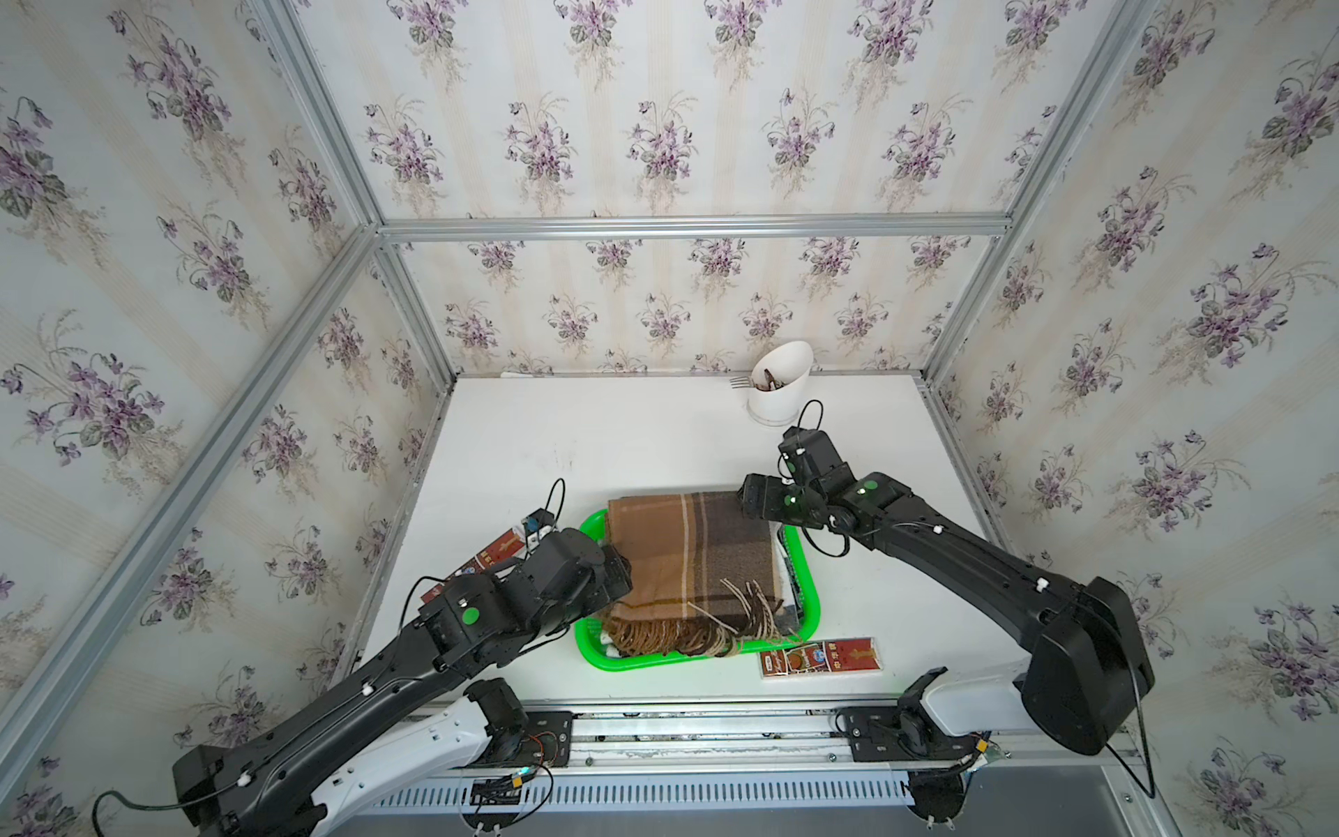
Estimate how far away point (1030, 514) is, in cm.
96.1
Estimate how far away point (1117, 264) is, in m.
0.780
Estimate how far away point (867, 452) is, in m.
1.096
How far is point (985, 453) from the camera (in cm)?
109.3
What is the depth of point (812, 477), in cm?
65.1
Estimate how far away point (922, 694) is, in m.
0.652
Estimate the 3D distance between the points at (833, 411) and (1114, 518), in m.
0.542
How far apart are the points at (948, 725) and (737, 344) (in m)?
0.831
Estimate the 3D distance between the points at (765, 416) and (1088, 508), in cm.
58.0
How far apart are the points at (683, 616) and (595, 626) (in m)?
0.136
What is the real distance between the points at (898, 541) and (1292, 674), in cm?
46.7
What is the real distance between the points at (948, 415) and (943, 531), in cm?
80.1
